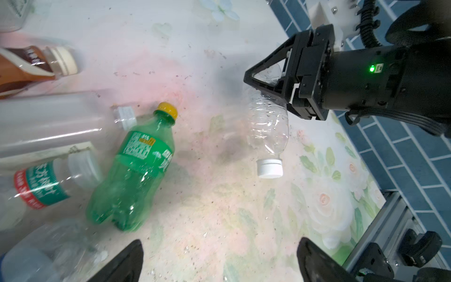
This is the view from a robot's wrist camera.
**Moving the green bottle near (136, 171) away from the photo's centre by pulling: which side is the puller on, left or right?**
Left.

**Which direction, right or left from the camera's perspective, does the green bottle near (136, 171) travel if someone pushes it directly away from the white cap near (269, 167)?**
Left.

**Splitting the photo into two halves along a vertical line through the gripper, is the white cap near (269, 167) missing from the left or right part?**
Left.

